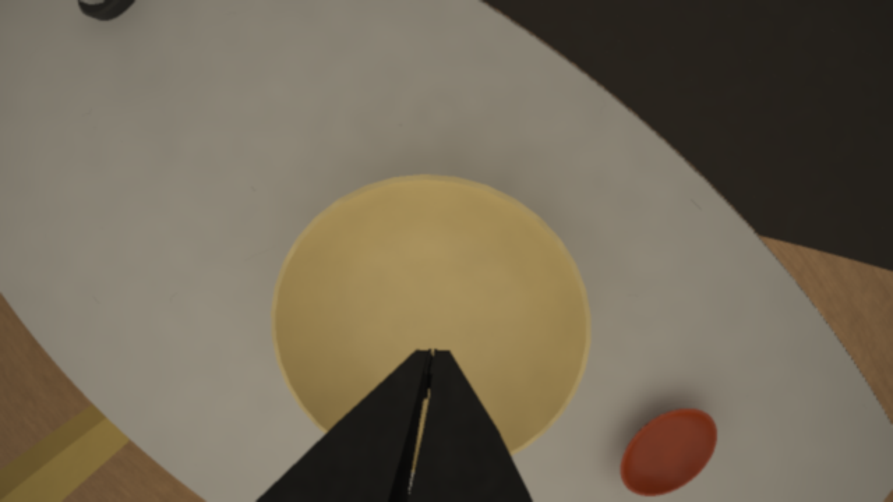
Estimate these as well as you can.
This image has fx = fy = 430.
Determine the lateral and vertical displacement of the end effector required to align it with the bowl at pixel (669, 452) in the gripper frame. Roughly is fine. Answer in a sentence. The alignment correction needed for the bowl at pixel (669, 452) in the tool frame is 8 inches to the right and 6 inches down.
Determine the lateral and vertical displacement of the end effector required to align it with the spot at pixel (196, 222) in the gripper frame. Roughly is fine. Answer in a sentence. The alignment correction needed for the spot at pixel (196, 222) in the tool frame is 8 inches to the left and 1 inch up.
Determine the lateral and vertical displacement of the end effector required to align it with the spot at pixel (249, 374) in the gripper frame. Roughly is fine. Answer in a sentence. The alignment correction needed for the spot at pixel (249, 374) in the tool frame is 6 inches to the left and 3 inches down.
